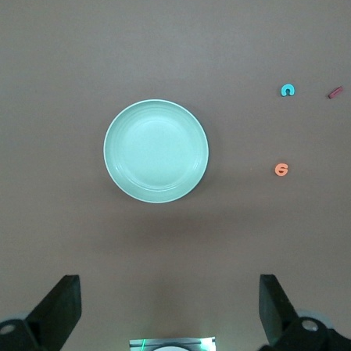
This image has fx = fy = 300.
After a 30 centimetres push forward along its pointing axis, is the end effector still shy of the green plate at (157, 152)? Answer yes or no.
yes
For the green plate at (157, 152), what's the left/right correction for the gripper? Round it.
About 0.05 metres to the left.
